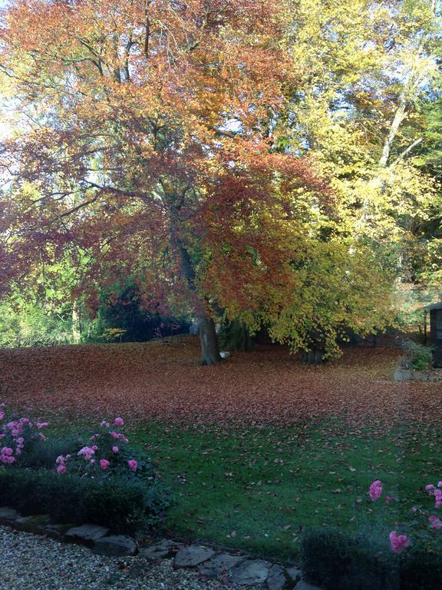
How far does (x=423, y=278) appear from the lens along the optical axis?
20.9 meters

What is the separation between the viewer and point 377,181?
52.2 feet

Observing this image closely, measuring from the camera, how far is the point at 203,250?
12.7 metres

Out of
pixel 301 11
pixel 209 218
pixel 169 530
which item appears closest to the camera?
pixel 169 530

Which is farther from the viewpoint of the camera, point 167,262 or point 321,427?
point 167,262

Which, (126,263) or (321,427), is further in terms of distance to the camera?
(126,263)

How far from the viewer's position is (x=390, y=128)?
18312 mm

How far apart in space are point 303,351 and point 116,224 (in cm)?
789

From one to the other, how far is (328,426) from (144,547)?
4.31 metres

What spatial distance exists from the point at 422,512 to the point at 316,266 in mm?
9647

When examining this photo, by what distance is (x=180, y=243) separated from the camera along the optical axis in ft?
39.5

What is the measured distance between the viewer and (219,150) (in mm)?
11969

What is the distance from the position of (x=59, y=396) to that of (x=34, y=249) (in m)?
2.99

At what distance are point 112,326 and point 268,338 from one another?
232 inches

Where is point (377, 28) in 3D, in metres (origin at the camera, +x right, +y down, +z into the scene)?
(4.75, -8.06, 17.47)

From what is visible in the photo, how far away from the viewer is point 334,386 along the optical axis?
1230cm

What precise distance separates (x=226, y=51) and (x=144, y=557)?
11509mm

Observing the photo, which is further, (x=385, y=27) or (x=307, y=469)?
(x=385, y=27)

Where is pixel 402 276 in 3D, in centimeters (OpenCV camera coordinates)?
(624, -65, 1986)

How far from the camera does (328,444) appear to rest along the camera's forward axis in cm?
716

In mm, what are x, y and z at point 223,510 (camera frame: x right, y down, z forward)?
(24, 1902, 5105)

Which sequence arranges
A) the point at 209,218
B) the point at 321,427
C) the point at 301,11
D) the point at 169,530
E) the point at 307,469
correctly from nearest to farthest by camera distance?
1. the point at 169,530
2. the point at 307,469
3. the point at 321,427
4. the point at 209,218
5. the point at 301,11

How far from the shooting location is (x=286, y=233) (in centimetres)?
1270
